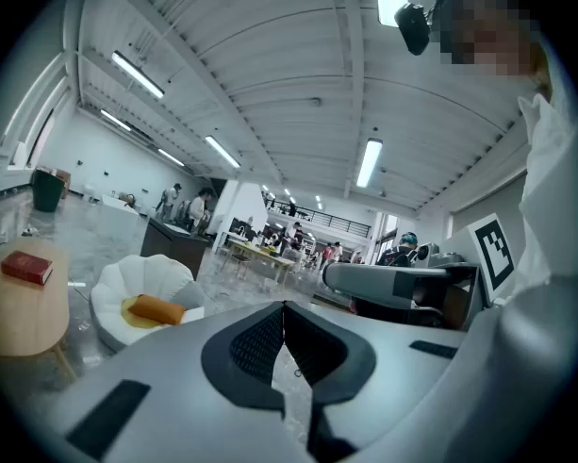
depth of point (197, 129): 273cm
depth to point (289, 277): 377cm
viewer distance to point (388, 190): 283cm
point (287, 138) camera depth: 243cm
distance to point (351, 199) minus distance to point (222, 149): 63cm
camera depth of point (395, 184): 251cm
